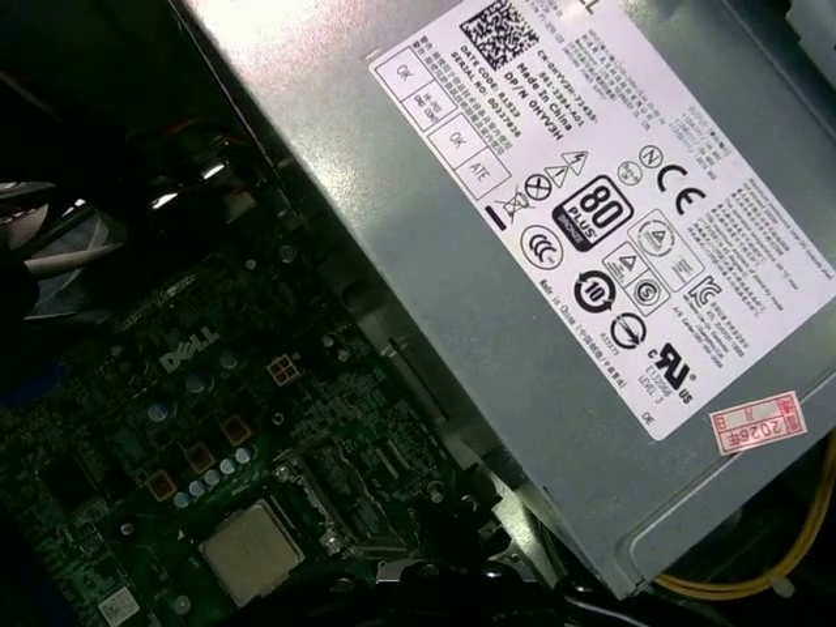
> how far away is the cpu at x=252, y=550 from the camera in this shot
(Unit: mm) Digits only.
207
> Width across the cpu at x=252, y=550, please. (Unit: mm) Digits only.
33
